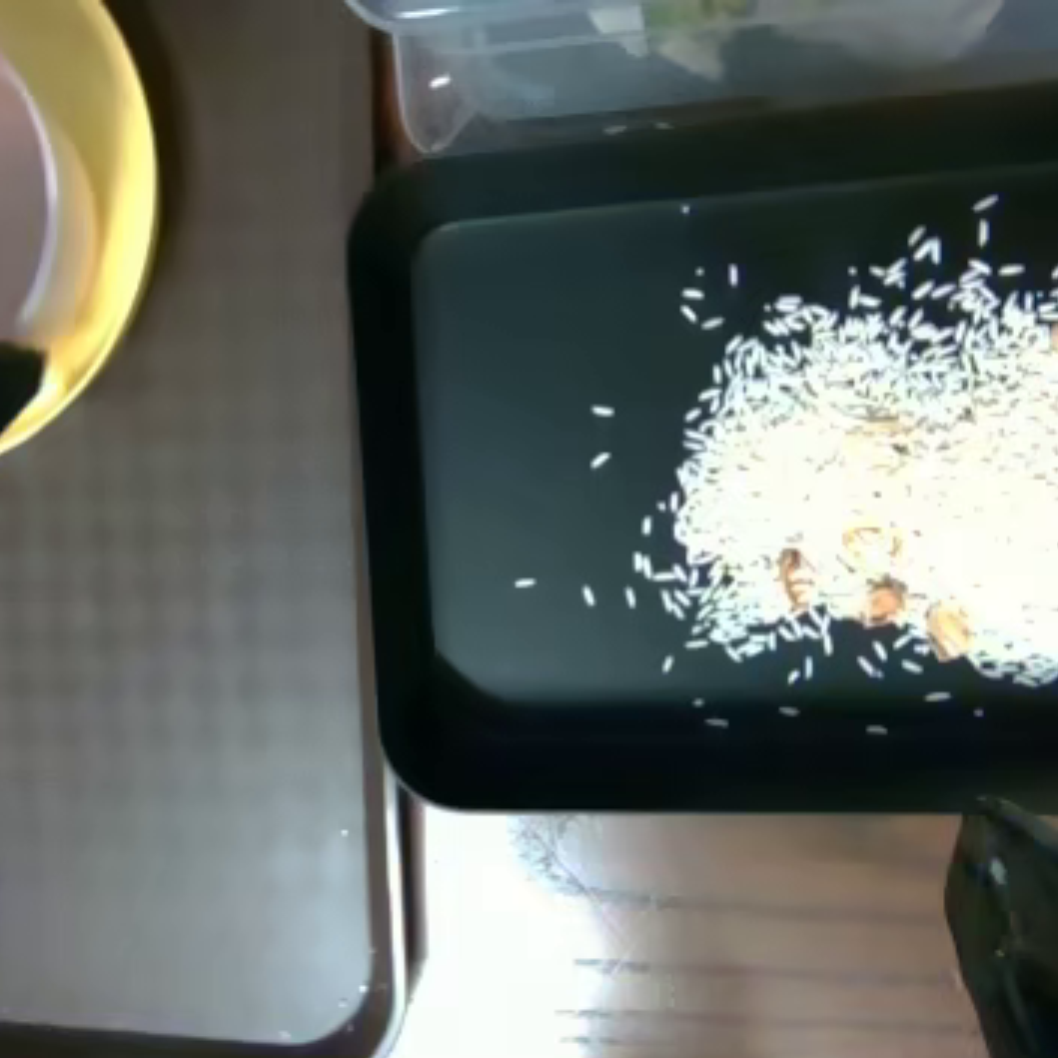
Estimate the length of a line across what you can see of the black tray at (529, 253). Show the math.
Physical size ≈ 19.6 cm
Edges: (884, 106), (884, 807)
Apparent size = 807 - 106 = 701 px
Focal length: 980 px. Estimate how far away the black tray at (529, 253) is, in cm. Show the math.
Distance from the camera = focal length × physical size / apparent size = 980 × 19.6 / 701 = 27.4 cm
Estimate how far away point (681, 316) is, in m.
0.296
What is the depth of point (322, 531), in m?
0.323
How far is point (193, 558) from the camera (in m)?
0.332
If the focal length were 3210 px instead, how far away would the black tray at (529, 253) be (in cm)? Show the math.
Distance from the camera = focal length × physical size / apparent size = 3210 × 19.6 / 701 = 89.8 cm
